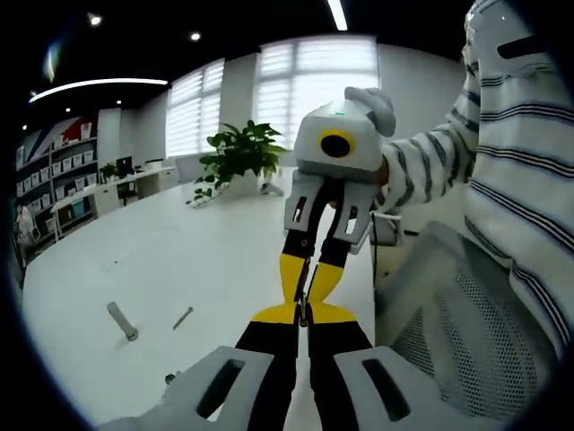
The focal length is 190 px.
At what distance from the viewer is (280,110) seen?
7.554 ft

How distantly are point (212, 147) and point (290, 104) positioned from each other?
5.026 ft

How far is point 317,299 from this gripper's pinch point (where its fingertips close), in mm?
21

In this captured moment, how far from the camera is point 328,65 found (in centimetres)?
188.8

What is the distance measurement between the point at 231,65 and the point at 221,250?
10.621 ft

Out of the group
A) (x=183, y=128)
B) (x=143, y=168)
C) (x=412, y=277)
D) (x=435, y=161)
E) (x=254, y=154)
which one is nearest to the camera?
(x=435, y=161)

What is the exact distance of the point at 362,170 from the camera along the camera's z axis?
0.490 ft

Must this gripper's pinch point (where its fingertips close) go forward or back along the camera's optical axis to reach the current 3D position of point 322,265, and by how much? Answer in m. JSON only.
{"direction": "forward", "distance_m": 0.027}

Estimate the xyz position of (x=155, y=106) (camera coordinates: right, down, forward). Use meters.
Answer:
(-3.504, -2.741, 2.963)

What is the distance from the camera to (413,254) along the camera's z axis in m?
0.26

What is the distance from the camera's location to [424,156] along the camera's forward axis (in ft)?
0.71

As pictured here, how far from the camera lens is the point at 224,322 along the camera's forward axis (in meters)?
0.23

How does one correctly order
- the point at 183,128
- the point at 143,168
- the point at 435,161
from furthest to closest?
the point at 183,128 → the point at 143,168 → the point at 435,161

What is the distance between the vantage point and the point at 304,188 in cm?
17.3

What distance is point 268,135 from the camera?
0.81 metres

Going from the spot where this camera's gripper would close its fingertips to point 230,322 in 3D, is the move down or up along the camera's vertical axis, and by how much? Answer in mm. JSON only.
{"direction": "down", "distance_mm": 92}

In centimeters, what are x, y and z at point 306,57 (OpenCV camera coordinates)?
(8.4, -223.3, 191.9)

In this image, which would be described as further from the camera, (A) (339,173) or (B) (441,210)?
(B) (441,210)

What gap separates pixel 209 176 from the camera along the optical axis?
0.76 meters

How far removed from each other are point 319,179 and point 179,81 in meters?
4.57

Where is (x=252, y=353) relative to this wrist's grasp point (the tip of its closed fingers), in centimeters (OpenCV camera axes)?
(-2.1, -0.9, -5.9)

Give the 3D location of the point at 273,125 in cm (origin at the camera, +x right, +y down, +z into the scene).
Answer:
(-37.7, -131.6, 240.3)

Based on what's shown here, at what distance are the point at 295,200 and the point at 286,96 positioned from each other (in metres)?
2.64

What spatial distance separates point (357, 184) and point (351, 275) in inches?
9.47

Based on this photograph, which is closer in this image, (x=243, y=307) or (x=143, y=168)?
(x=243, y=307)

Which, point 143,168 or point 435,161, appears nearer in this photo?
point 435,161

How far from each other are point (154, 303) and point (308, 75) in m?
2.76
